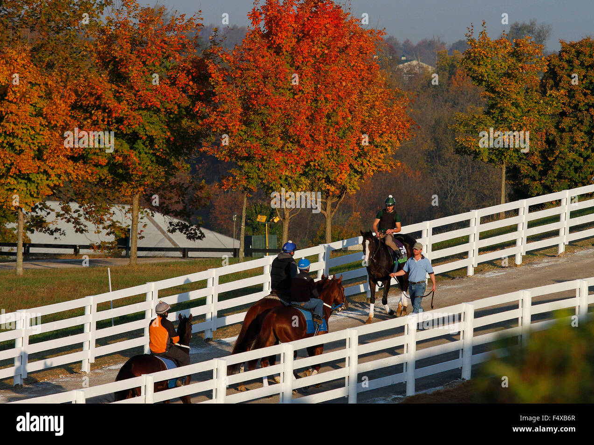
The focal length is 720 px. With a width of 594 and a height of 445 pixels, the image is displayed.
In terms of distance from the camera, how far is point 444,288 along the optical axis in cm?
1805

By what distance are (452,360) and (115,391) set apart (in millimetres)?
6010

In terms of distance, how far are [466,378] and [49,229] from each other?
32.3 metres

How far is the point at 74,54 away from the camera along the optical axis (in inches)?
1504

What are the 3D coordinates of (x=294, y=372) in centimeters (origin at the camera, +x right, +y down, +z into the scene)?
(-5, 256, 1234)

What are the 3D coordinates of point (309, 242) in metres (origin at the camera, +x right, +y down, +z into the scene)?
(1.03, 1.68, 61.19)

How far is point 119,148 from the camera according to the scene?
98.4 feet

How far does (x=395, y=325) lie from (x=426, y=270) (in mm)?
3458

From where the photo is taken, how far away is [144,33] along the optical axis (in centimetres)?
3010

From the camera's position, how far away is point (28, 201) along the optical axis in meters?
29.5

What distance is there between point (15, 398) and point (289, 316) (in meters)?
4.97

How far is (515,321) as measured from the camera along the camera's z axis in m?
14.2

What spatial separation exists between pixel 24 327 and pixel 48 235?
4407cm

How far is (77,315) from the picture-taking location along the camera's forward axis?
894 inches

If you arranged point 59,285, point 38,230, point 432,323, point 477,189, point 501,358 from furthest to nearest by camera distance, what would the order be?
point 477,189, point 38,230, point 59,285, point 432,323, point 501,358

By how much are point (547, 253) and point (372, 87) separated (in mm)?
14738

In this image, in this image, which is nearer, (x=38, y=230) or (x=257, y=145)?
(x=257, y=145)

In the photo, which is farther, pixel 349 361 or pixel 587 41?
pixel 587 41

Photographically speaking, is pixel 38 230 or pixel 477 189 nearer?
pixel 38 230

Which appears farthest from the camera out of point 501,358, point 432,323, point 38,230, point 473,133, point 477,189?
point 477,189

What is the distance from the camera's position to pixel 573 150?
110 feet

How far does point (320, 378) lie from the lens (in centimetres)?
1062

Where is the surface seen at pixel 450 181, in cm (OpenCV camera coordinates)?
(1675, -451, 7896)
